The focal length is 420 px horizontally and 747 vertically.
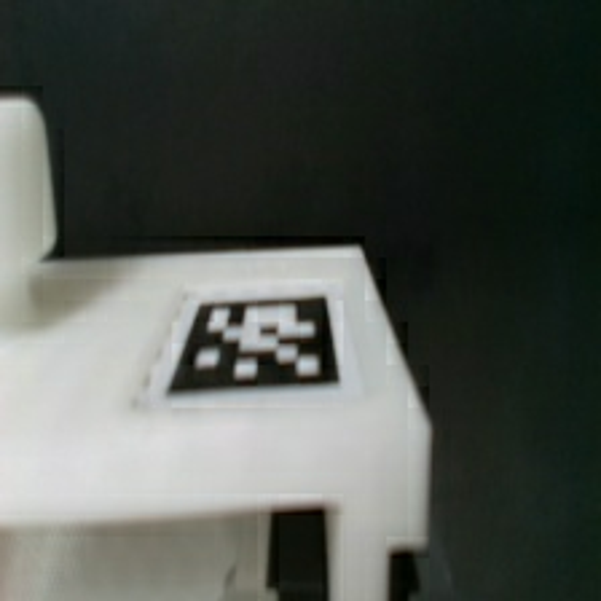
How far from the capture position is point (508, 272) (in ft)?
0.312

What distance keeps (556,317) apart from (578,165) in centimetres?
2.0

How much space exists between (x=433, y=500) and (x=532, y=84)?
0.057 meters

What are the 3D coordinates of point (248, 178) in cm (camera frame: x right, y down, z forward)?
(-1.2, -1.4, 8.9)

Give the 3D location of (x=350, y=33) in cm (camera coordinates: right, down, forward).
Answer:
(0.9, -3.0, 8.6)

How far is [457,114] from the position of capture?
89 millimetres

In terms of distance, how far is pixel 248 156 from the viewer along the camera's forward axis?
0.089 meters

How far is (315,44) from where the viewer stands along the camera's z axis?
86 millimetres

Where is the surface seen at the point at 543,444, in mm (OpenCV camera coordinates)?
(57, 20, 102)

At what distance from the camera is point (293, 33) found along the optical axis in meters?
0.085

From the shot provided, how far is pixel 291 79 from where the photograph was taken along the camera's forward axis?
0.087m

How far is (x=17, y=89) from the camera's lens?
0.278 ft

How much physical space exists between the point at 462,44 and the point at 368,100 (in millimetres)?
20

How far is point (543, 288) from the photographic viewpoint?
9.6 centimetres

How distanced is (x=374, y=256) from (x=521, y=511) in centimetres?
5.3

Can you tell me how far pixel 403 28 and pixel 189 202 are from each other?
4.9cm

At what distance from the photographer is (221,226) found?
0.298 ft
